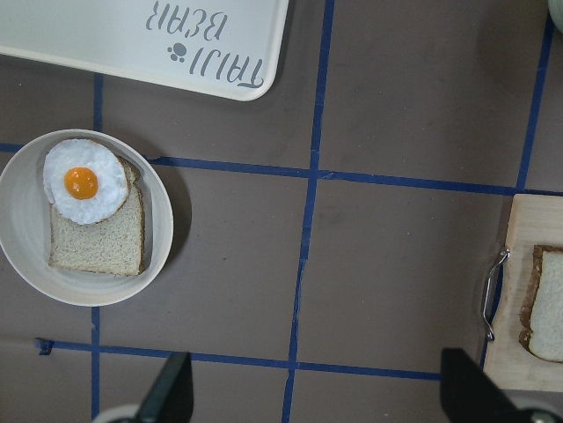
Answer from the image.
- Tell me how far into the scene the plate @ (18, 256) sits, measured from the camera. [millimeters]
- 464 millimeters
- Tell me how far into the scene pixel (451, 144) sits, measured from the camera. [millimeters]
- 455 millimeters
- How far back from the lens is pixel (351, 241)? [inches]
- 18.8 inches
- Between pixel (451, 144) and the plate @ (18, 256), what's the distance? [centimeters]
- 50.5 centimeters
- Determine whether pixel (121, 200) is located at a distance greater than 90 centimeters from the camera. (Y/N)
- N
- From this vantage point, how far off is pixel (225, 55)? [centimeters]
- 43.9 centimeters
